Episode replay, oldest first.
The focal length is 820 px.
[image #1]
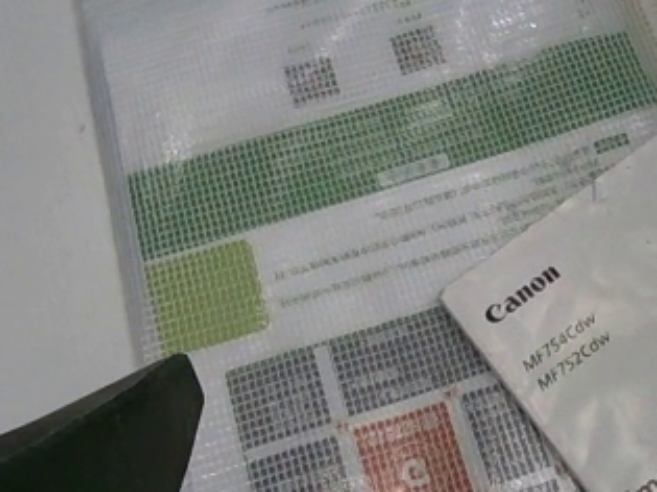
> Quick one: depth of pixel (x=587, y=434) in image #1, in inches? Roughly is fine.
10 inches.
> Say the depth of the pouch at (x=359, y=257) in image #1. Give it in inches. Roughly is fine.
12 inches.
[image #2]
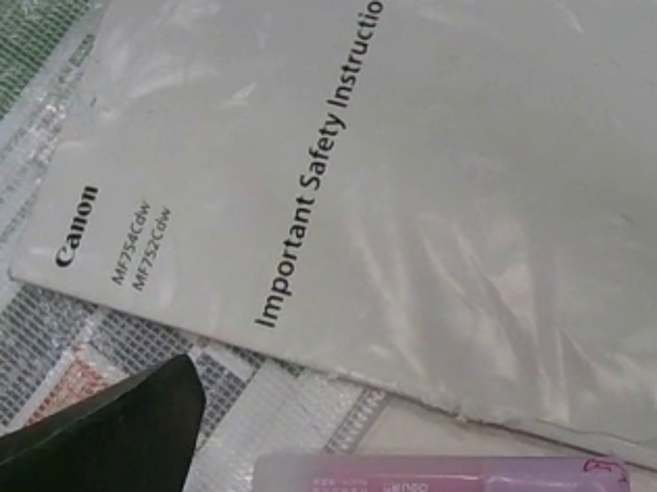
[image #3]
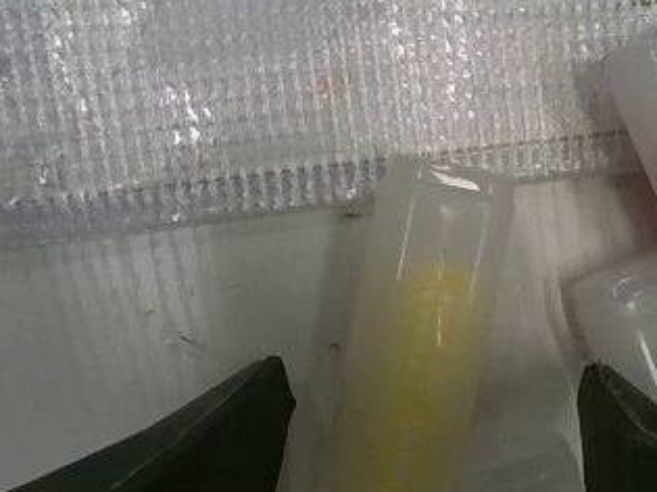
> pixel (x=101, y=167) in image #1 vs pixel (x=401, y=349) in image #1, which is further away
Pixel (x=101, y=167) in image #1.
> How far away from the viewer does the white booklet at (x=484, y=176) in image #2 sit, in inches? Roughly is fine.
11 inches.
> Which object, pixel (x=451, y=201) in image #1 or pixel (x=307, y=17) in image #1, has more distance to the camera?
Pixel (x=307, y=17) in image #1.
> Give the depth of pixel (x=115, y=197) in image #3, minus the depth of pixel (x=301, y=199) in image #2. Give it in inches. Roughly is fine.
-5 inches.
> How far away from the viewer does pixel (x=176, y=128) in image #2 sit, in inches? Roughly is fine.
12 inches.
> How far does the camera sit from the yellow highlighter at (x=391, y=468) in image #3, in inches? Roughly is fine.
5 inches.
